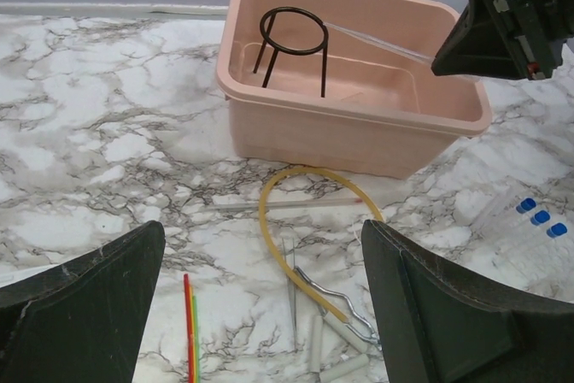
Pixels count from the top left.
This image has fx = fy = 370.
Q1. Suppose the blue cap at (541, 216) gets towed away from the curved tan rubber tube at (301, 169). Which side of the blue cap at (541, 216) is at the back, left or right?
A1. left

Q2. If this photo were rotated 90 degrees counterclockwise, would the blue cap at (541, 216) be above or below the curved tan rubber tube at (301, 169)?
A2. above

